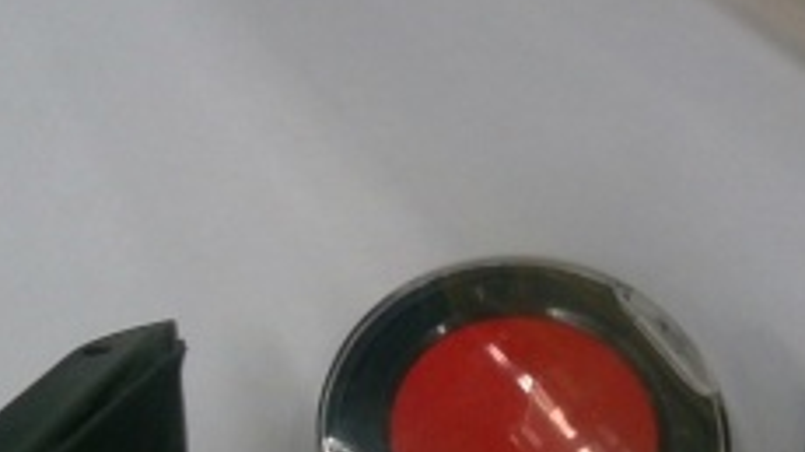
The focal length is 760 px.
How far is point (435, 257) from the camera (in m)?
0.144
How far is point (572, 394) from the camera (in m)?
0.117
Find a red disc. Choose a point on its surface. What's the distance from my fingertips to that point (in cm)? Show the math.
Where the fingertips would meet: pixel (478, 380), depth ≈ 11.2 cm
Red disc: pixel (526, 450), depth ≈ 11.3 cm
Forward = object depth − fingertip depth = 11.3 − 11.2 = 0.1 cm
Right of the fingertips ≈ 0.7 cm
Down from the fingertips ≈ 1.0 cm
Distance = √(forward² + right² + down²) = √(0.1² + 0.7² + 1.0²) = 1.2 cm
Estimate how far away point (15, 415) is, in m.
0.072
